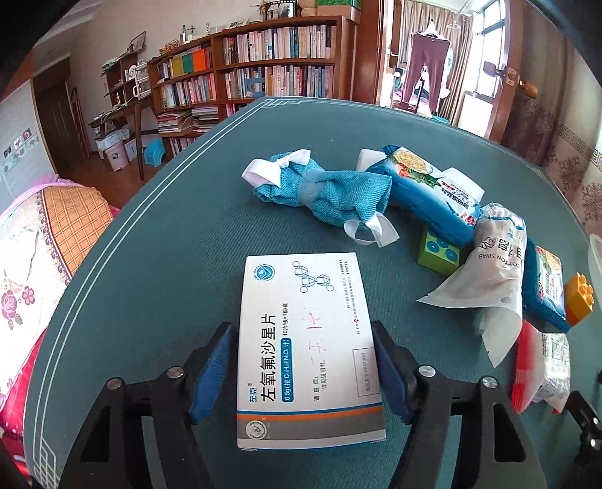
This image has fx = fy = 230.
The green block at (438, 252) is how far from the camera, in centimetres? 14.0 centimetres
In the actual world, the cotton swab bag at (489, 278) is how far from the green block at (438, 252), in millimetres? 43 millimetres
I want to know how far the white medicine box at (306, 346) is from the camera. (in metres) 0.099 metres
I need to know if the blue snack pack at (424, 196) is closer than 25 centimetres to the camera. Yes
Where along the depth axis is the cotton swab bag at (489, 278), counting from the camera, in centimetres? 10.2 centimetres
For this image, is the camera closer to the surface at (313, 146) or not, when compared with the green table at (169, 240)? No
